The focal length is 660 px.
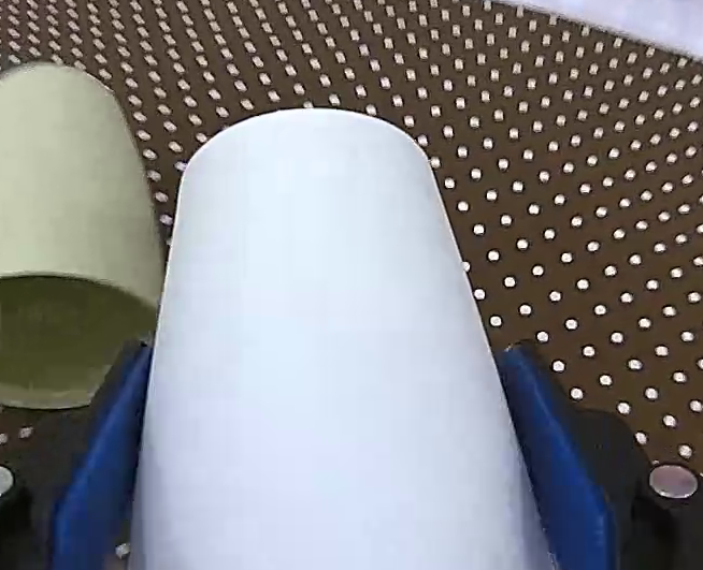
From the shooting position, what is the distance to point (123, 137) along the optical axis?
0.215 metres

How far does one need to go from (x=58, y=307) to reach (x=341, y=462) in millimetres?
156

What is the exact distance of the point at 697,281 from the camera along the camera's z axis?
23.0cm

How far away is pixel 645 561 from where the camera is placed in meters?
0.069

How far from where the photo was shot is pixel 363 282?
0.322ft

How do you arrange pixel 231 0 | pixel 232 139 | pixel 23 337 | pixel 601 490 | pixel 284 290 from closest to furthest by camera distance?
pixel 601 490, pixel 284 290, pixel 232 139, pixel 23 337, pixel 231 0

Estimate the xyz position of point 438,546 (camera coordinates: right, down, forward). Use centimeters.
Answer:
(1.1, 3.3, 7.8)

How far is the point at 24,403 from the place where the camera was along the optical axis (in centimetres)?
20.6

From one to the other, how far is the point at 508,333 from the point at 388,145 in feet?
0.416

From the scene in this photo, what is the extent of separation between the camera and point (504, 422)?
3.87 inches

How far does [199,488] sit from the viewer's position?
8.4 cm

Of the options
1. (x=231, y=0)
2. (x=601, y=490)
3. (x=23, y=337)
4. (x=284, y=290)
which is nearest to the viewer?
(x=601, y=490)

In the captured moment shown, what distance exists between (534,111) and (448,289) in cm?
19.3

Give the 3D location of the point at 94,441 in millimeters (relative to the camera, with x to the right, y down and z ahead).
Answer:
(-35, 23, 86)

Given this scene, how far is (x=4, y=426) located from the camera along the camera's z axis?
0.214m

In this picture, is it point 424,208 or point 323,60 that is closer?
point 424,208

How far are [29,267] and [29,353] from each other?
0.066m

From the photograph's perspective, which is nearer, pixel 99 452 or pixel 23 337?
pixel 99 452

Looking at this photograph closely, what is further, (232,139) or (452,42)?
(452,42)

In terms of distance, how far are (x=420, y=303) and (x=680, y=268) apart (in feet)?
0.579

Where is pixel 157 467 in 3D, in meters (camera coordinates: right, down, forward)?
(-0.027, 0.027, 0.090)

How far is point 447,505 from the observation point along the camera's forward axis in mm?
82

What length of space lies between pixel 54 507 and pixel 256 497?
25 millimetres
